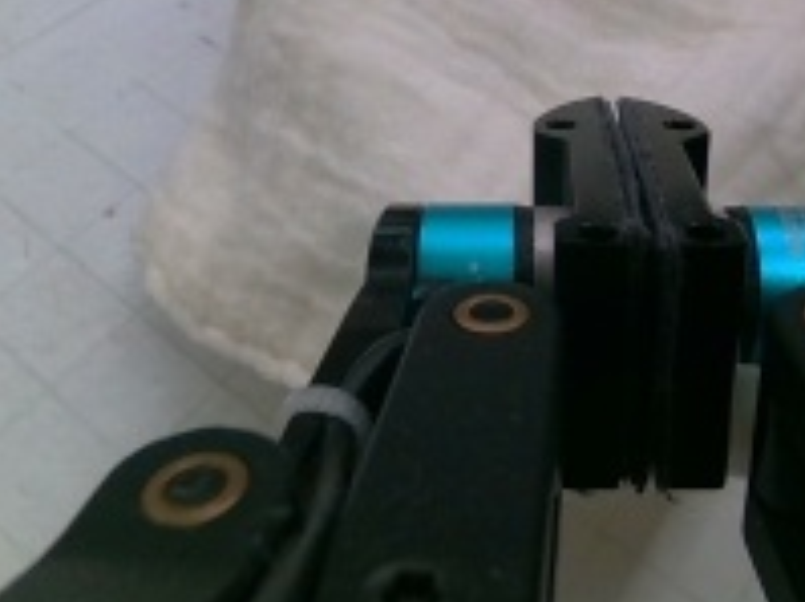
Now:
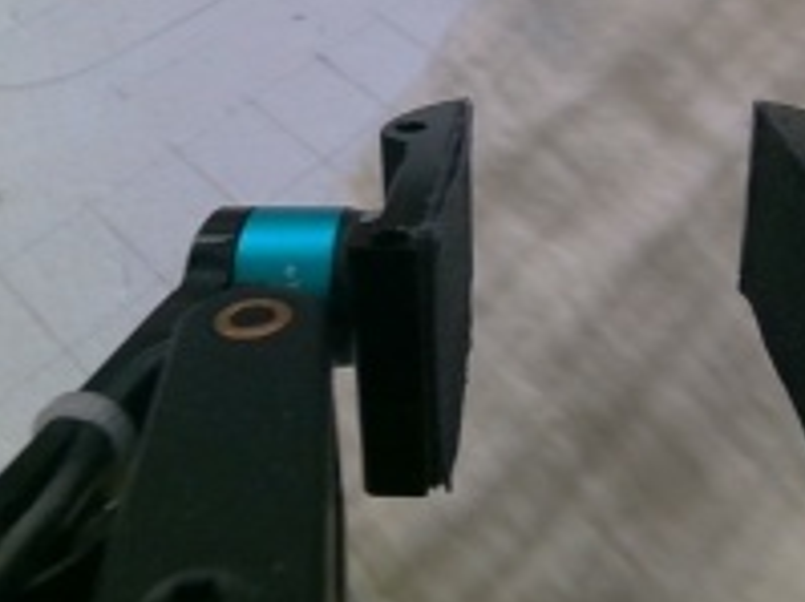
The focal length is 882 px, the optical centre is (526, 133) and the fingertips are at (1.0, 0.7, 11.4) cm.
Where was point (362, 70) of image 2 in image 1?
[245, 50]
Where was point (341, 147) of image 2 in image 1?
[227, 121]
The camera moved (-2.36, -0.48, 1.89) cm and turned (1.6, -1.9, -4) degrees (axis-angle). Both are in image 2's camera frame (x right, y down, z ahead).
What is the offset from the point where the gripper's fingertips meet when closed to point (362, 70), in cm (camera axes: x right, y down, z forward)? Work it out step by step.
Same point in image 1: (245, 50)
Lens distortion: small
With the camera's turn undone = (245, 50) rotated by (-1.6, 1.9, 4) degrees = (283, 57)
Parallax in x = 283 - 362 = -79 px
Pixels from centre = 283 - 526 = -243 px
Depth = (focal length * move right - pixels from centre * move ahead) / parallax = (882 * (-2.36) - (-243) * 1.89) / (-79) = (-2081.52 - (-459.27)) / (-79) = -1622.25 / (-79) = 20.5 cm
Right of the camera = (x - centre x) * depth / focal length = (362 - 526) * 20.5 / 882 = -3.8 cm
Down from the camera = (y - centre y) * depth / focal length = (70 - 133) * 20.5 / 882 = -1.5 cm
From the fingertips = (right, down, depth) - fingertips = (-3.8, -1.5, 20.5) - (1.0, 0.7, 11.4) = (-4.8, -2.2, 9.1) cm
Would the fingertips close on that exact spot? no
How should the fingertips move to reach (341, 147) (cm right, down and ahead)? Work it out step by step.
Same point in image 1: (227, 121)
Lens distortion: small
With the camera's turn undone = (227, 121) rotated by (-1.6, 1.9, 4) degrees = (260, 126)
Parallax in x = 260 - 341 = -81 px
Pixels from centre = 260 - 526 = -266 px
Depth = (focal length * move right - pixels from centre * move ahead) / parallax = (882 * (-2.36) - (-266) * 1.89) / (-81) = (-2081.52 - (-502.74)) / (-81) = -1578.78 / (-81) = 19.5 cm
Right of the camera = (x - centre x) * depth / focal length = (341 - 526) * 19.5 / 882 = -4.1 cm
Down from the camera = (y - centre y) * depth / focal length = (147 - 133) * 19.5 / 882 = 0.3 cm
From the fingertips = (right, down, depth) - fingertips = (-4.1, 0.3, 19.5) - (1.0, 0.7, 11.4) = (-5.1, -0.4, 8.1) cm
Would the fingertips close on that exact spot? no
